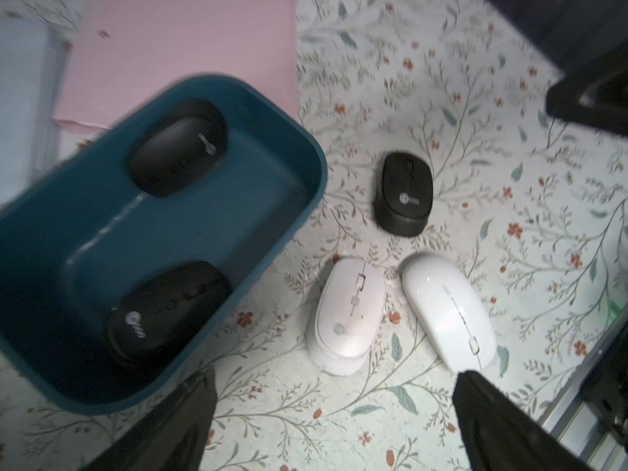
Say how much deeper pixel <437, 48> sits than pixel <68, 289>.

I'd say 128 mm.

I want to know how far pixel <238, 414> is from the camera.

I'd estimate 224 mm.

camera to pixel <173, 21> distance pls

The depth is 330 mm.

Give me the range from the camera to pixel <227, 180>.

Maybe 284 mm.

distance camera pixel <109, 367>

It's roughly 214 mm from the lens.

